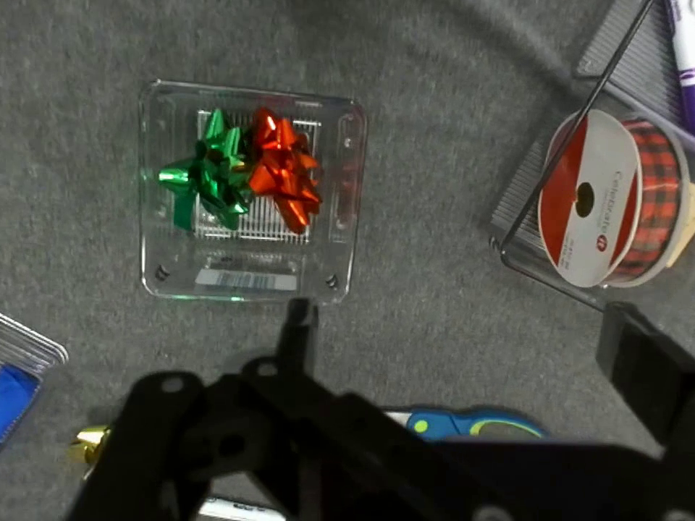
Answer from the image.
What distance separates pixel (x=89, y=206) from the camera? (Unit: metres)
0.32 metres
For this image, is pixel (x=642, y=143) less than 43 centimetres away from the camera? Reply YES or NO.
YES
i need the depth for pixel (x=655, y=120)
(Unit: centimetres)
27 centimetres
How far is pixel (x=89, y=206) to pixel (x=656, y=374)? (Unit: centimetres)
30 centimetres
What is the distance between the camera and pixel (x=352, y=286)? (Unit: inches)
14 inches
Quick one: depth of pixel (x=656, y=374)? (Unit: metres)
0.13 metres
